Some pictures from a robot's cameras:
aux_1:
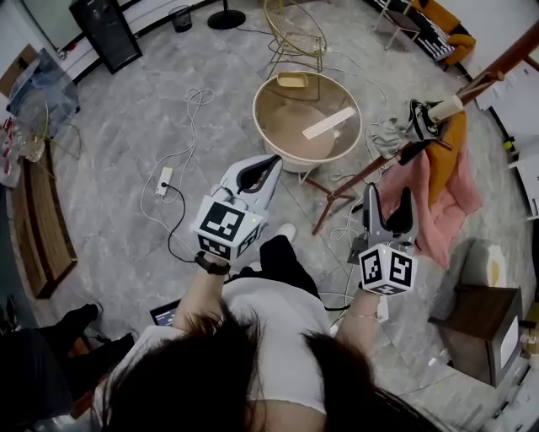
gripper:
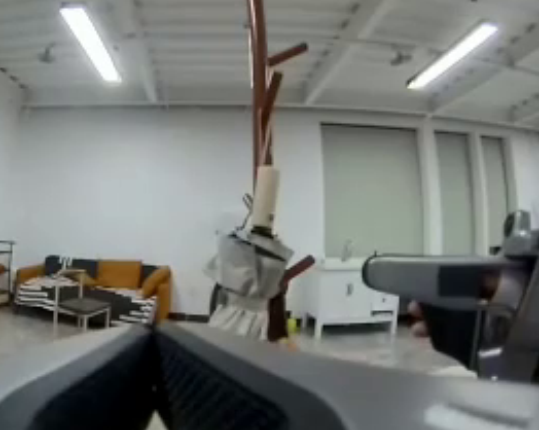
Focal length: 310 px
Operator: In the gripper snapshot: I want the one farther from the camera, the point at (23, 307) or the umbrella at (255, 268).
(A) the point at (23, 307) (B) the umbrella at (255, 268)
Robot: (A)
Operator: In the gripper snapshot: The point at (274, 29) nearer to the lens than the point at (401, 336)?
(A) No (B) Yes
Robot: (B)
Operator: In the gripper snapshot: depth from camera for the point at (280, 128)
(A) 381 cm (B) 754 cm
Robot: (A)
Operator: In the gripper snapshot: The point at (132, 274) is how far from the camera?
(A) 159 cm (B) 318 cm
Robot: (B)
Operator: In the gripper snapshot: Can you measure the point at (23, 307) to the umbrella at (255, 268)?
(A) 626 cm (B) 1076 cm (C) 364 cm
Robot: (C)
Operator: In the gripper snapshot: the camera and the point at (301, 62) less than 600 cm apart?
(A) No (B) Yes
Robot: (B)
